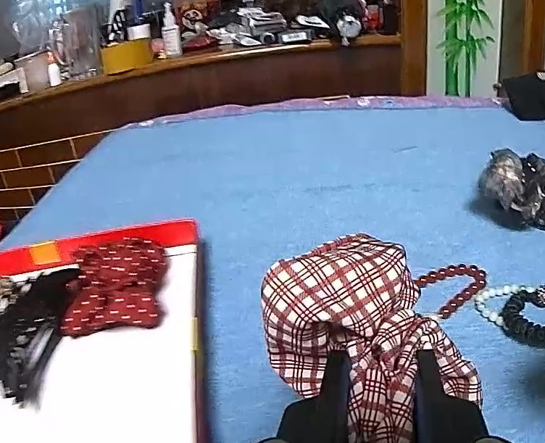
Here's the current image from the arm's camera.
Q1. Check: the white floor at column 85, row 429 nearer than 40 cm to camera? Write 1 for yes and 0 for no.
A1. 1

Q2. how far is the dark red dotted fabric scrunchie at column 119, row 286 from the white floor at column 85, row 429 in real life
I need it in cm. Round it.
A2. 9

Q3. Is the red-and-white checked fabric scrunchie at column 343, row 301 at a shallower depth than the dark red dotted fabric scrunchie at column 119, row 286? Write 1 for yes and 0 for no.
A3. 1

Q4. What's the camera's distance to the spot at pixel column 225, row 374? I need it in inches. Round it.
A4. 9

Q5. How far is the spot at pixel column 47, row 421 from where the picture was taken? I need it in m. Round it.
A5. 0.21

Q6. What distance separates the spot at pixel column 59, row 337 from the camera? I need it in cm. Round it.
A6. 27

